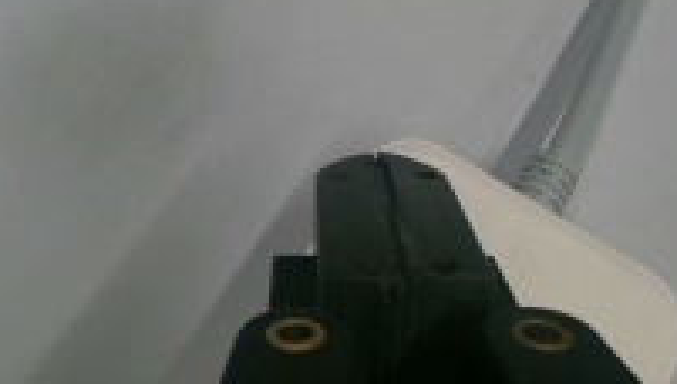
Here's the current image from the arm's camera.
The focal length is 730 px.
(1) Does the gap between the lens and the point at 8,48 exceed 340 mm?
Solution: No
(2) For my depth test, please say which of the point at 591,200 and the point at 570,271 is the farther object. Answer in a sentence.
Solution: It would be the point at 591,200.
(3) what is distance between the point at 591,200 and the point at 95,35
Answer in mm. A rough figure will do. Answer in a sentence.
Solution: I get 132 mm.
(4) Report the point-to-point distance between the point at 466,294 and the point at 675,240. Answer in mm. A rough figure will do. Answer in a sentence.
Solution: They're about 123 mm apart.
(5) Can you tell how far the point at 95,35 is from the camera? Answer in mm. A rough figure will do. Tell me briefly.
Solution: About 184 mm.
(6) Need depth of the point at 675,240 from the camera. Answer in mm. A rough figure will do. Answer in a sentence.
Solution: The depth is 182 mm.
